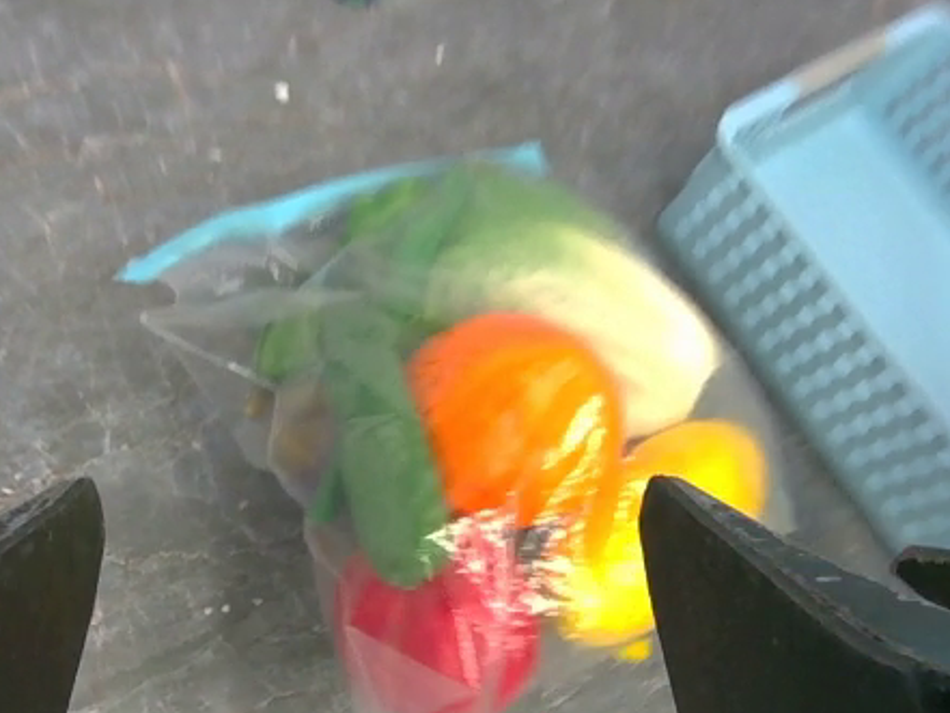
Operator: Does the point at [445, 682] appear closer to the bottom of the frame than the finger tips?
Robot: yes
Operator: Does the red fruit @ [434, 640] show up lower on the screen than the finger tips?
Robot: yes
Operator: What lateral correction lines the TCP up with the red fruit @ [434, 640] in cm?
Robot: 1.8cm to the right
